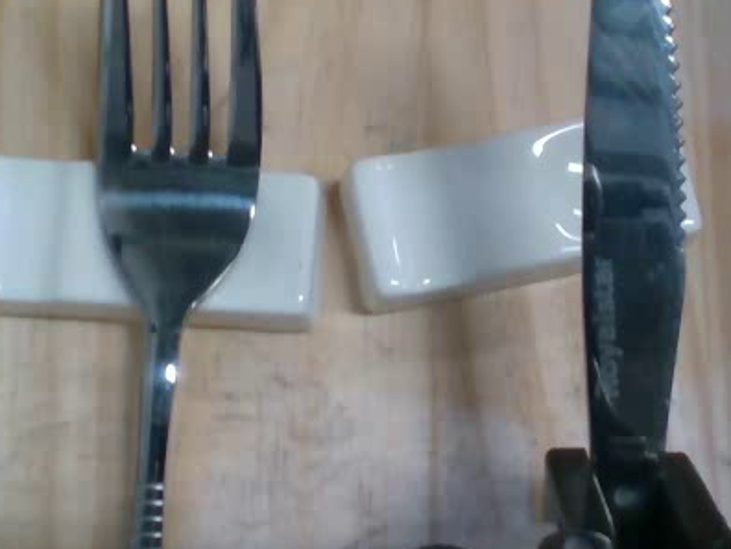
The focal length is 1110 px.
Input: At what distance from the camera does the surface at [65, 60] appear? A rough figure will do.
Output: 26 cm
Input: The surface at [419, 394]: less than 40 cm from camera? Yes or no?
Output: yes
Input: What is the distance between the camera and the surface at [357, 444]? A rough figure will do.
Output: 24 cm
Input: what depth is the surface at [196, 78] at
A rough figure will do.
Output: 23 cm
